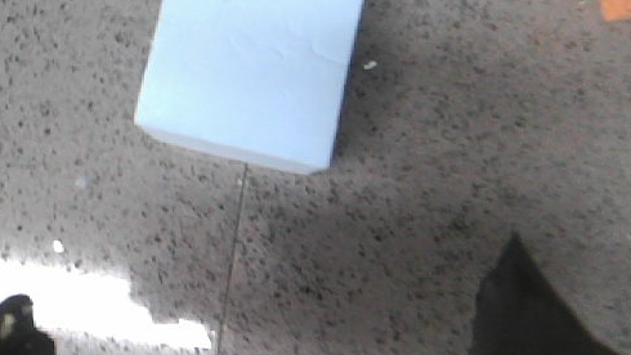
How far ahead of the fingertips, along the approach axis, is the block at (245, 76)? 8.6 centimeters
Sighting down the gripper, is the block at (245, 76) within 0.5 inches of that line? no
